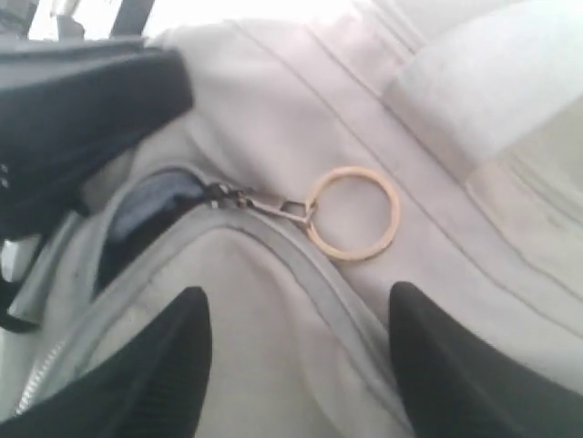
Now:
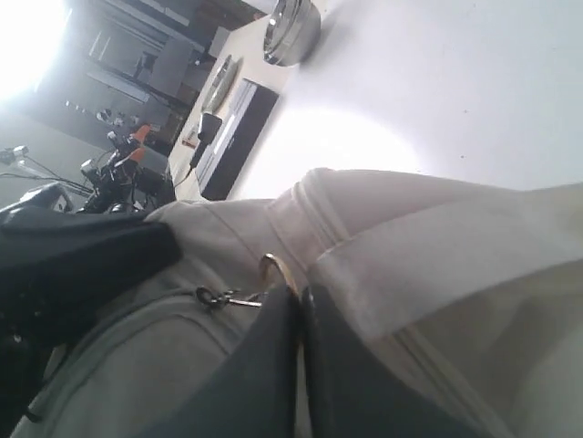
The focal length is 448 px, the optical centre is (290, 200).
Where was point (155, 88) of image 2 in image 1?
out of view
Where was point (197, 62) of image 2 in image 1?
out of view
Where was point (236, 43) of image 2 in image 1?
out of view
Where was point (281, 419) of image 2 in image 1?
on the gripper
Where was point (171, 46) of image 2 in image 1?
out of view
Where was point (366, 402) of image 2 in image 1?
on the gripper
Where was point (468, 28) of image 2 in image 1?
out of view
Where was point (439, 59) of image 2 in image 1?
out of view
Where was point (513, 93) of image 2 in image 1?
out of view
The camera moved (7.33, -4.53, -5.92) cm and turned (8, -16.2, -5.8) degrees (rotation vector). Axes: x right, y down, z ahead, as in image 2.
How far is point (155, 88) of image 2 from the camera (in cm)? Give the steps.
Same point in image 1: out of view, so can't triangulate
Estimated depth: about 304.5 cm
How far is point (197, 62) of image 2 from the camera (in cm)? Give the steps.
Same point in image 1: out of view, so can't triangulate
Estimated depth: about 307.9 cm
